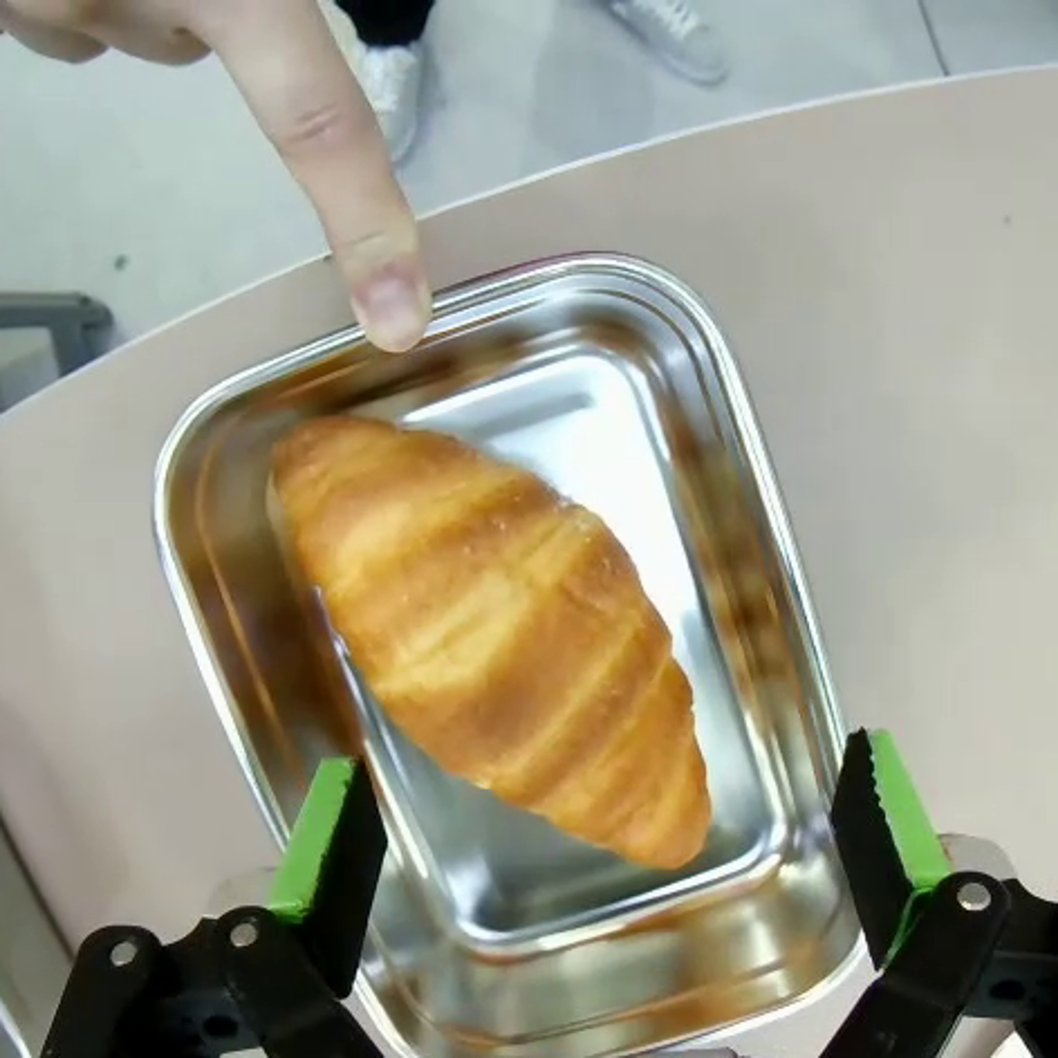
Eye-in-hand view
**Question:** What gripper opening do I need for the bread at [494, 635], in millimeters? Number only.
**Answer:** 67

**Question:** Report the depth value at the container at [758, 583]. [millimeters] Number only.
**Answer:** 184

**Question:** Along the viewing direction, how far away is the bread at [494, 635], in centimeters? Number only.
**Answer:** 17.5

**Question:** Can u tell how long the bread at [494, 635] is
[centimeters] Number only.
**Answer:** 13.6

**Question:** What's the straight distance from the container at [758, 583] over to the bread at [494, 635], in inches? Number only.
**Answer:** 2.4

